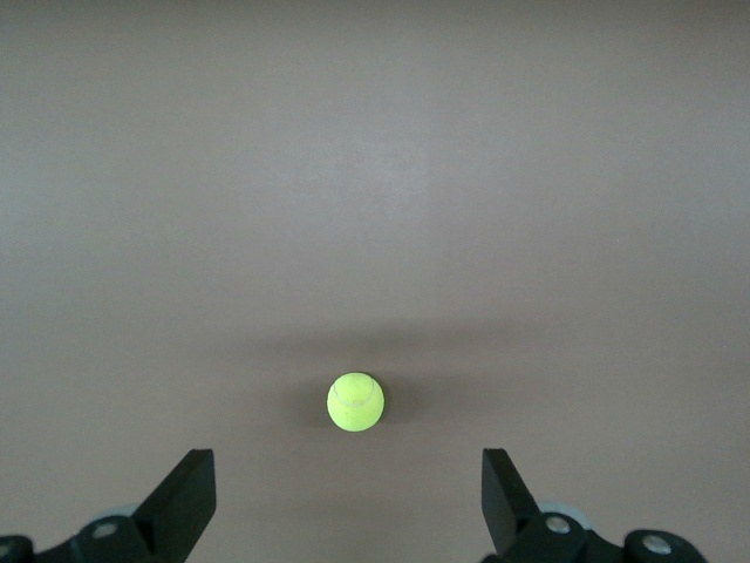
In 3D, how far are the fingertips from the ball?
roughly 33.8 cm

